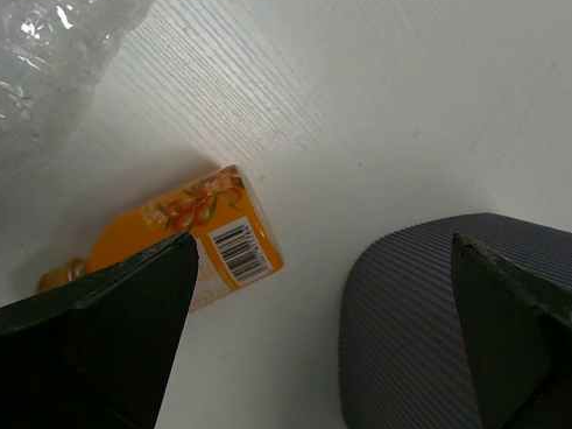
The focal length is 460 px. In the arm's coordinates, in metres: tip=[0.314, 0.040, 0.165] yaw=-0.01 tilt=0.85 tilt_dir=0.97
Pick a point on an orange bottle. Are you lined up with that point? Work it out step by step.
Orange bottle: at (216, 208)
Spot straight below the gripper: (231, 194)
Error right in the picture ≈ -0.008 m
Error up in the picture ≈ -0.006 m
Picture right, in the arm's axes = (cos(yaw), sin(yaw)) = (cos(-0.01), sin(-0.01)) = (1.000, -0.010)
Picture up, in the arm's axes = (-sin(yaw), cos(yaw)) = (0.010, 1.000)
Move = error right × picture right + error up × picture up = -0.008 × (1.000, -0.010) + (-0.006) × (0.010, 1.000) = (-0.008, -0.006) m
Target = tip + move = (0.314, 0.040) + (-0.008, -0.006) = (0.306, 0.034) m
Length of the move = √((-0.008)² + (-0.006)²) = 0.010 m
Lined up (within 0.02 m)? 0.010 < 0.02, so yes
